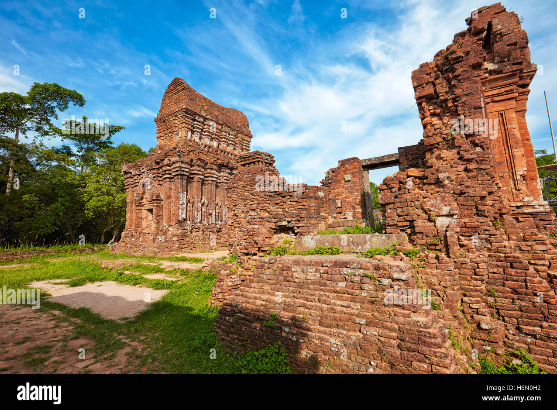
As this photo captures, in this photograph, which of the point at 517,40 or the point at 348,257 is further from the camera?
the point at 517,40

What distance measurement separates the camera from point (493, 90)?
20.9 feet

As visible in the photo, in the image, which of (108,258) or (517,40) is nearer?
(517,40)

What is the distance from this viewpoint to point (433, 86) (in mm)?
5977

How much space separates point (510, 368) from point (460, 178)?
3.39 metres

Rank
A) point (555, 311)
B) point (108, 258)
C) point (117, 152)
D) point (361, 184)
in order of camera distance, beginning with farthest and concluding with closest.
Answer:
point (117, 152) > point (108, 258) > point (361, 184) > point (555, 311)

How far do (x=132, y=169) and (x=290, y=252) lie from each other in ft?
68.7

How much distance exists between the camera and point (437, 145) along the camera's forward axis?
5.84 m

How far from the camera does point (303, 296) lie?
15.4ft

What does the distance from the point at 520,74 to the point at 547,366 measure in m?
6.49

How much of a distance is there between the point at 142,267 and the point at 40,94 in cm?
2745

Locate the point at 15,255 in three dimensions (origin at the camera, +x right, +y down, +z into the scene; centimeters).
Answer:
(-1736, 332, 1644)

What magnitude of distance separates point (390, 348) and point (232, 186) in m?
11.1

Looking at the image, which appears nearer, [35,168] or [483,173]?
[483,173]

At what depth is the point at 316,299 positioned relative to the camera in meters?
4.51

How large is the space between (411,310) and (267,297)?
2643 millimetres

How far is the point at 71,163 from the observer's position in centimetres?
2730

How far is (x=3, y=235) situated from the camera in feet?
70.8

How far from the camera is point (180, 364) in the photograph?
457cm

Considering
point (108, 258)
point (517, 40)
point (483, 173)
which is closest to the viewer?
point (483, 173)

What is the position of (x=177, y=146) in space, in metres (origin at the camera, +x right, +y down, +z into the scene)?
(-8.28, -4.83, 20.33)

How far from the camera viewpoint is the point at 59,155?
26.9 m
